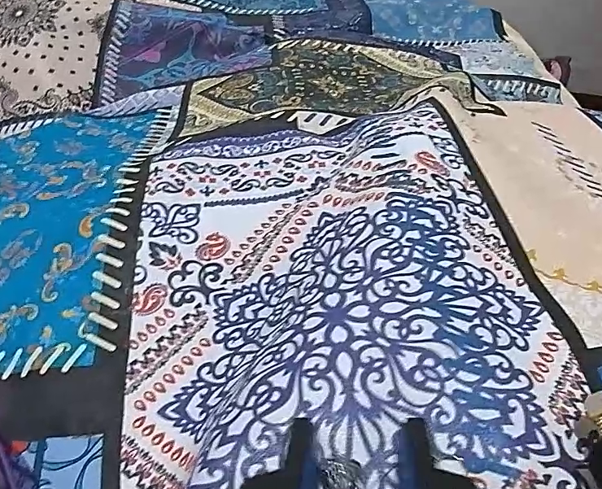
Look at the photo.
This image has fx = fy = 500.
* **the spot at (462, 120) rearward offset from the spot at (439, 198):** 0.069 meters.
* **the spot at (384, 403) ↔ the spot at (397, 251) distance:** 0.059 meters.
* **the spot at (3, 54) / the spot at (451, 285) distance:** 0.511 meters.
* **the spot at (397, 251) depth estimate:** 0.169 meters.
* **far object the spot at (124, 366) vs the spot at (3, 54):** The spot at (3, 54).
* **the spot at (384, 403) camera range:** 0.127 meters.
